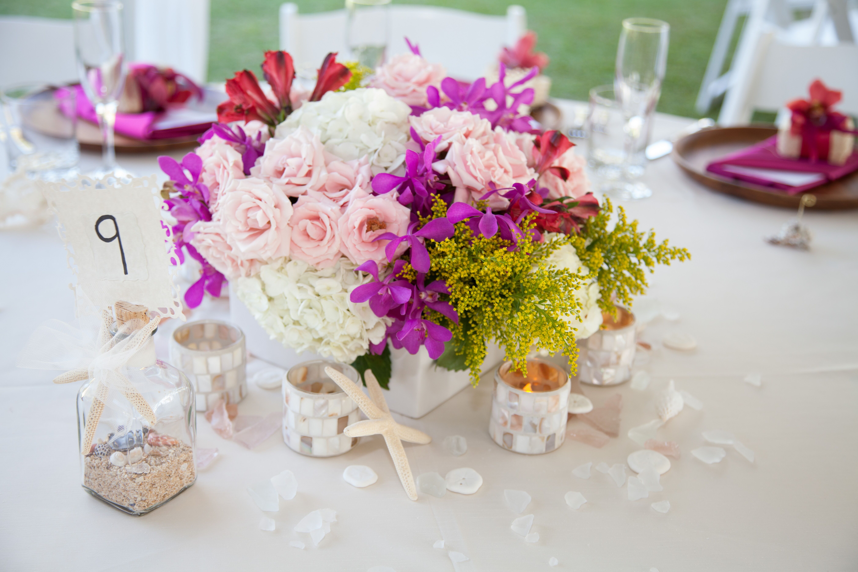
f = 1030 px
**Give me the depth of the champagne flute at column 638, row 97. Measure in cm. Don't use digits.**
One hundred six centimetres

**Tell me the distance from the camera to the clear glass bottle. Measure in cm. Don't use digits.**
Sixty-six centimetres

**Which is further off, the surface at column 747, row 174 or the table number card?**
The surface at column 747, row 174

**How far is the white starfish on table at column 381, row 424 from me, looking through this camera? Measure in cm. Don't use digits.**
Sixty-nine centimetres

